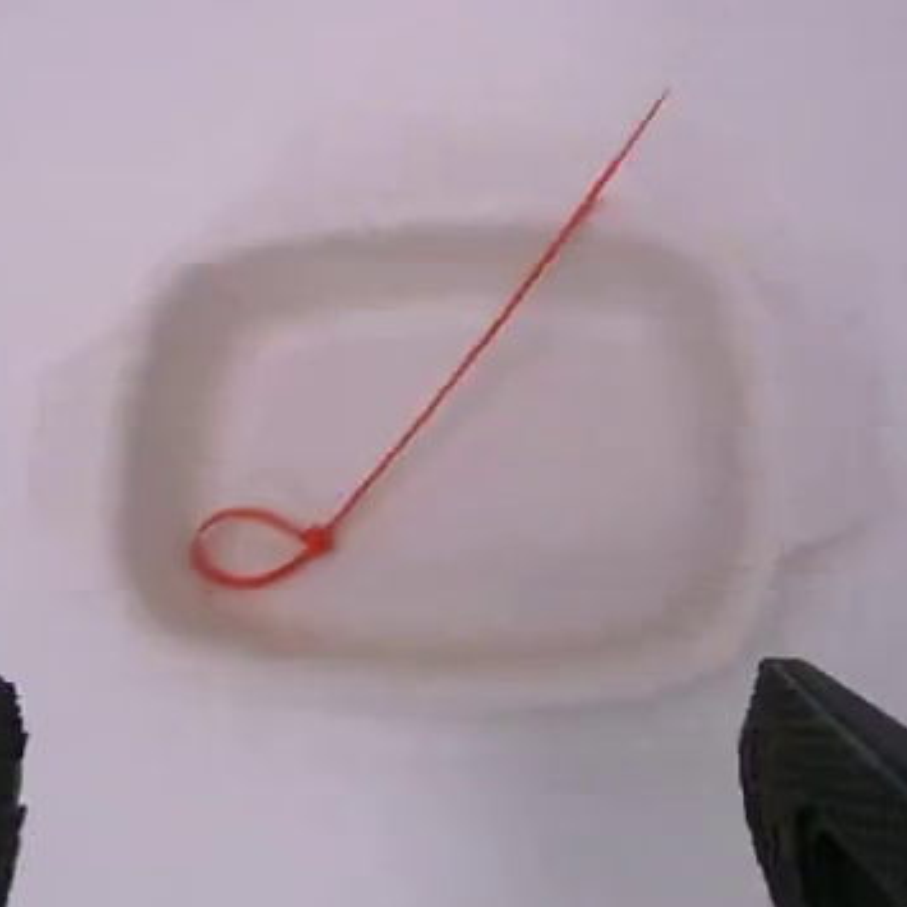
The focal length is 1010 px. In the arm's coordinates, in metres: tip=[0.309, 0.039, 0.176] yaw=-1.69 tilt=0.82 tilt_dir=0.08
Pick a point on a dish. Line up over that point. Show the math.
Dish: at (453, 660)
Going straight down, the gripper lands at: (539, 718)
Offset right in the picture ≈ -0.024 m
Offset up in the picture ≈ 0.016 m
Picture right, in the arm's axes = (cos(yaw), sin(yaw)) = (cos(-1.69), sin(-1.69)) = (-0.119, -0.993)
Picture up, in the arm's axes = (-sin(yaw), cos(yaw)) = (0.993, -0.119)
Move = offset right × picture right + offset up × picture up = -0.024 × (-0.119, -0.993) + 0.016 × (0.993, -0.119) = (0.019, 0.022) m
Target = tip + move = (0.309, 0.039) + (0.019, 0.022) = (0.328, 0.061) m
Distance to move = √(0.019² + 0.022²) = 0.029 m
Lined up to begin with (within 0.02 m)? 0.029 ≥ 0.02, so no
